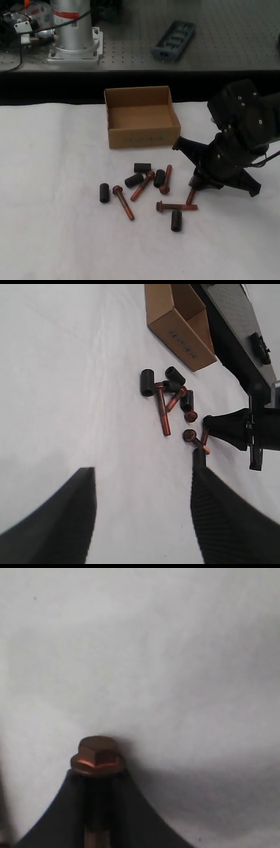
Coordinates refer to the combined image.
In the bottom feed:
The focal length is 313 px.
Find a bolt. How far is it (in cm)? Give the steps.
Location: (97, 754)
Edge pixels: (73, 756), (123, 756)
Span in the image = 123 - 73 = 50 px
Actual span ~ 1.7 cm
Distance = focal length * actual span / span in the image = 313 * 1.7 / 50 = 10.6 cm
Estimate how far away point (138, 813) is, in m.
0.090
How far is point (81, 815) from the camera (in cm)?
9.9
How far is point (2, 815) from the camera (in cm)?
13.6
